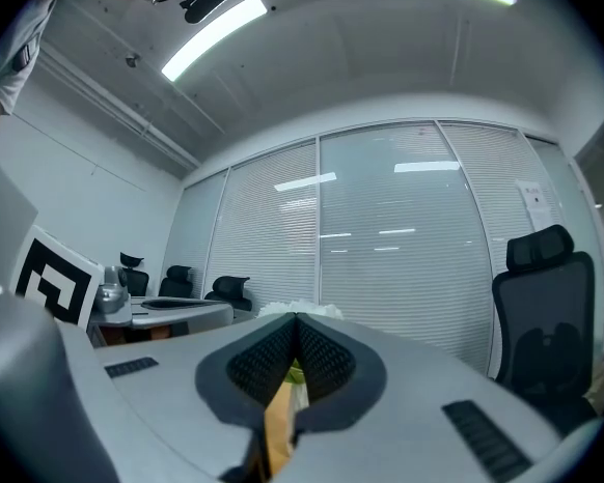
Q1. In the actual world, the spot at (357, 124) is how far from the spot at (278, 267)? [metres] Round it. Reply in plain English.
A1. The distance from the spot at (357, 124) to the spot at (278, 267) is 1.3 m.

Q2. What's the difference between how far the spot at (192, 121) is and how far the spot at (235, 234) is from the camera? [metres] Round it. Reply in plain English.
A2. The spot at (192, 121) is more remote from the camera than the spot at (235, 234) by 0.4 m.

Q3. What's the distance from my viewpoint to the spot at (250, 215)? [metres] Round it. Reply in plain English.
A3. The distance from the camera to the spot at (250, 215) is 1.3 m.

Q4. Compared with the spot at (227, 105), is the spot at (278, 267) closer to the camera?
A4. yes

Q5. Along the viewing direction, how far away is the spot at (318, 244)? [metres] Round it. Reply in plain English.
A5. Looking through the camera, the spot at (318, 244) is about 1.0 m away.

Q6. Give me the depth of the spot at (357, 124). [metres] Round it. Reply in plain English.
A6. The camera is separated from the spot at (357, 124) by 1.1 m.

